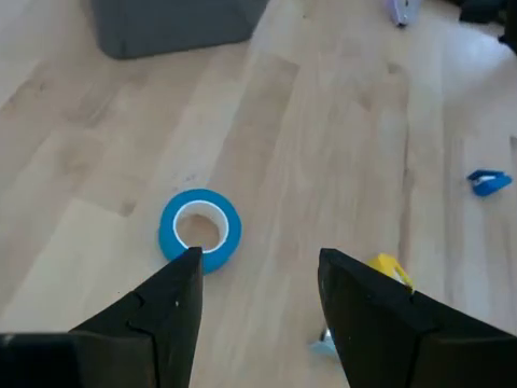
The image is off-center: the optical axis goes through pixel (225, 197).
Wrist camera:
**Question:** Give three numbers, x, y, z, in centimeters: the position of the blue tape roll relative to the camera, with axes x right, y down, z forward.
**Answer:** (-2.0, 0.2, 27.1)

